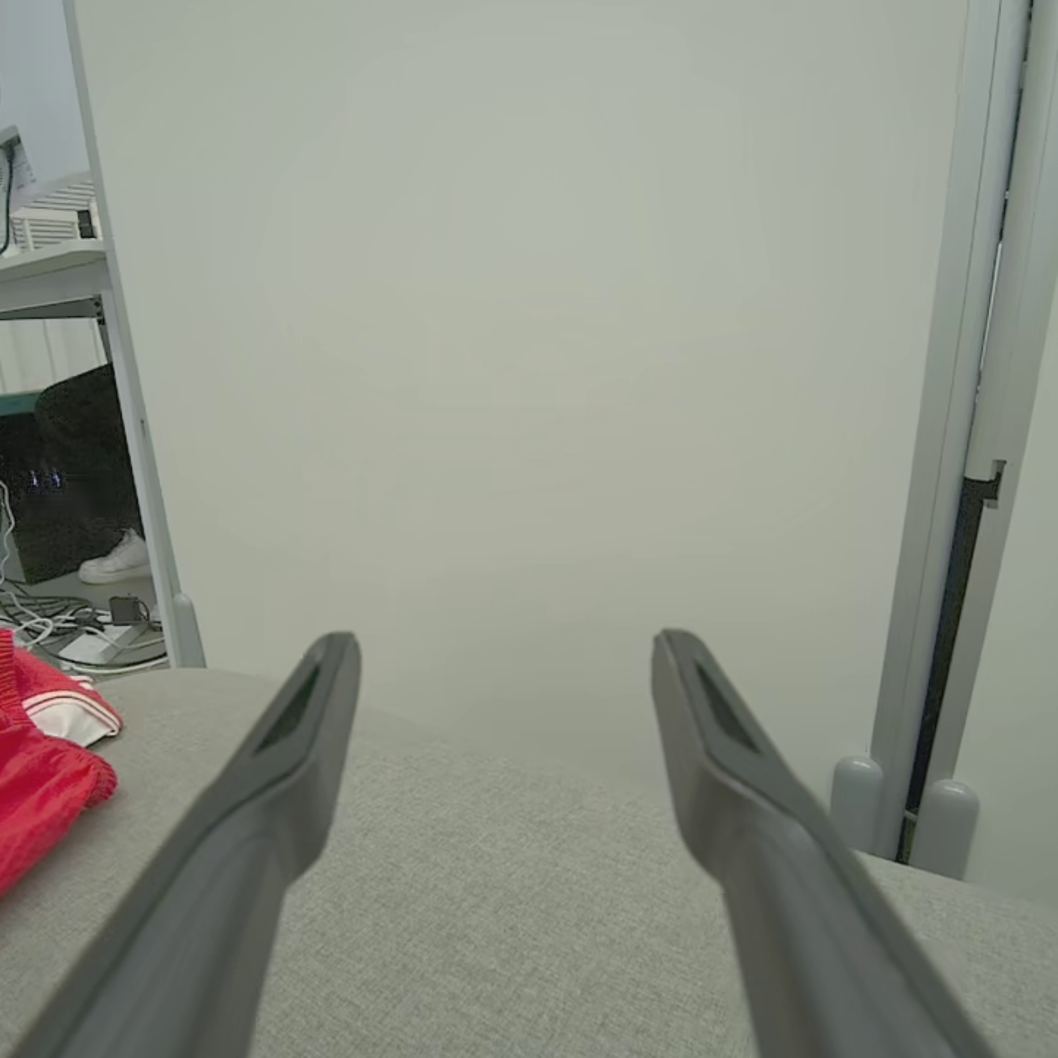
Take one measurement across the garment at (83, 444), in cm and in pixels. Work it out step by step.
Physical size ≈ 37.8 cm
Edges: (71, 378), (97, 516)
Apparent size = sqrt((97 - 71)^2 + (516 - 378)^2) = 140 px
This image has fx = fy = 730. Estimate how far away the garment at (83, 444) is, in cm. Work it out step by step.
Distance = focal length * physical size / apparent size = 730 * 37.8 / 140 = 197.1 cm
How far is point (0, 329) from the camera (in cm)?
284.7
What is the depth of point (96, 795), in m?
0.368
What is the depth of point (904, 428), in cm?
53.5
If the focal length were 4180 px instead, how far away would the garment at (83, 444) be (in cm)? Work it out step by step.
Distance = focal length * physical size / apparent size = 4180 * 37.8 / 140 = 1128.6 cm
